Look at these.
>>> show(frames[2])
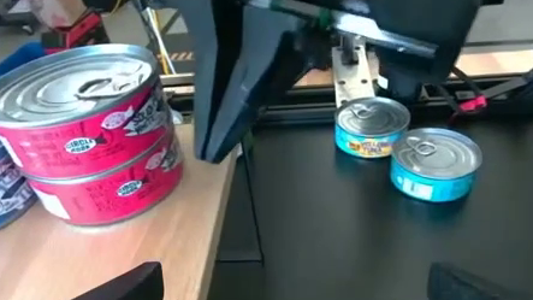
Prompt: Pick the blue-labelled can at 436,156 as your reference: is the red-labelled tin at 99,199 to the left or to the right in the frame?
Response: left

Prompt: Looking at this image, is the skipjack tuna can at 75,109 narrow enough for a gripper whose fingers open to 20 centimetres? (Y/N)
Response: Y

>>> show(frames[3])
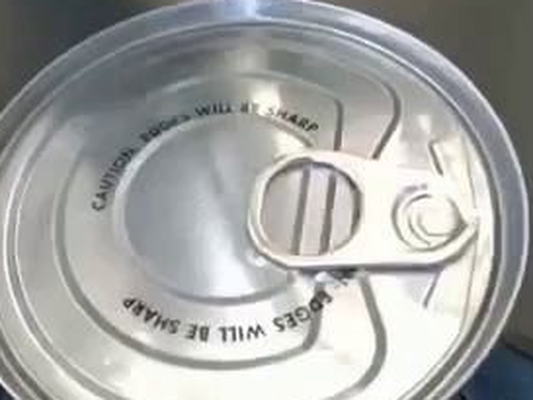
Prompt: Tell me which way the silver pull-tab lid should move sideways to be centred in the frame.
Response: left

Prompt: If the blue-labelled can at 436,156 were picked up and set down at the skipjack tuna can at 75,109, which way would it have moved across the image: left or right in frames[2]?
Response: left

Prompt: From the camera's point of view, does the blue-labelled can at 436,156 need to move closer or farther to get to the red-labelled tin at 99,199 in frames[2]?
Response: closer

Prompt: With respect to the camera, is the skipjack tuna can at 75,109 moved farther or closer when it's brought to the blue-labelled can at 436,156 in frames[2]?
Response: farther

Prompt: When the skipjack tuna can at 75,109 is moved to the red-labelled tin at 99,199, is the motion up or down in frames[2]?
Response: down

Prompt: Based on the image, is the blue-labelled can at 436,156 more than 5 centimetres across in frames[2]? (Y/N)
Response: Y

